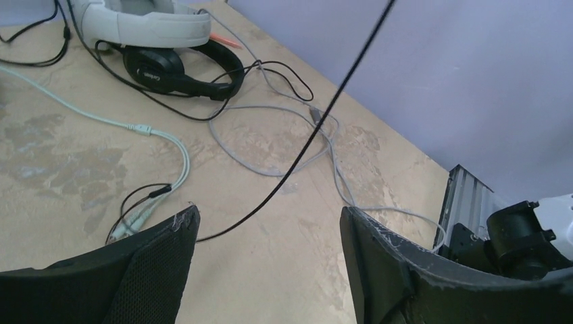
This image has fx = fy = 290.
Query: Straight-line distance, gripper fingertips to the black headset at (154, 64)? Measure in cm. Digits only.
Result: 35.6
